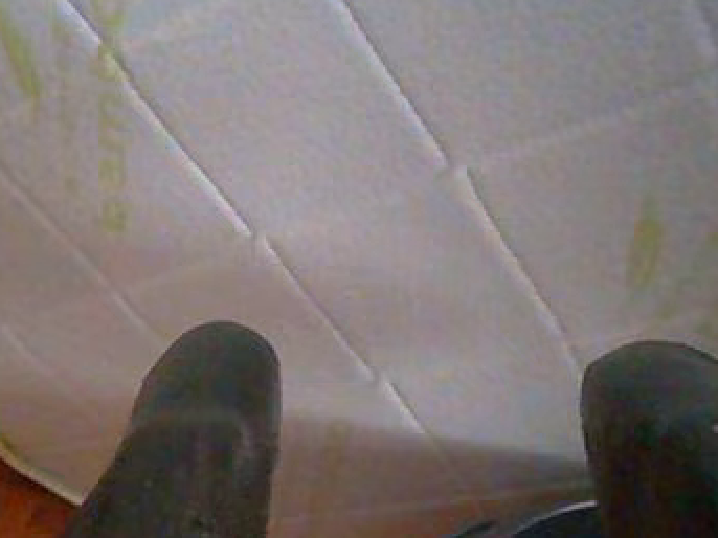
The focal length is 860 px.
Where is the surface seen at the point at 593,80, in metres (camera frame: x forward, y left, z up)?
(0.306, -0.083, 0.066)

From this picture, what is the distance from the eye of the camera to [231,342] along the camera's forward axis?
9.6cm

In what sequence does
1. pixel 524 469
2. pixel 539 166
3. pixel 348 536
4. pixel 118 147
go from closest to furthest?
pixel 539 166
pixel 118 147
pixel 524 469
pixel 348 536

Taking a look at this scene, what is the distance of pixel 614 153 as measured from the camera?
0.324m

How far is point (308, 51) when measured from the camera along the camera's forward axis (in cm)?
32.9

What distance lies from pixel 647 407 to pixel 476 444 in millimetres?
398

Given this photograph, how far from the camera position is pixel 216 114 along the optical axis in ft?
1.186

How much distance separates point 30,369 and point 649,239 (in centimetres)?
39.3

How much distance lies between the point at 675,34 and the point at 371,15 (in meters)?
0.104

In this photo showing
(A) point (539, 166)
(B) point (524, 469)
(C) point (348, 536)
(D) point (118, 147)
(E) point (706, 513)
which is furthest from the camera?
(C) point (348, 536)

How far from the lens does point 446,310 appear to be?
1.327 feet

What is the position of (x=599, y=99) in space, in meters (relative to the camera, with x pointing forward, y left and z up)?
(0.310, -0.086, 0.060)

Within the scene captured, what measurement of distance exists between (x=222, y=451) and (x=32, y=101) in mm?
352

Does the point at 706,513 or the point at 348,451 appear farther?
the point at 348,451

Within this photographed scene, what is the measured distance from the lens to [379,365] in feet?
1.464

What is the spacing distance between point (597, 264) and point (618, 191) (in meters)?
0.040

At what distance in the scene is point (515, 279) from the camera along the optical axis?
379mm

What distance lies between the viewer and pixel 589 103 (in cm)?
31.2

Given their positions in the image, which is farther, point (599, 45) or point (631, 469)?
point (599, 45)

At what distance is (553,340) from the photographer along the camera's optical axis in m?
0.400

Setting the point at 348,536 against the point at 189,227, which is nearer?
the point at 189,227

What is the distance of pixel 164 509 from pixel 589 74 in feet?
0.895

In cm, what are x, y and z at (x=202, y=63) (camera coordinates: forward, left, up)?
(34.6, 6.2, 8.1)
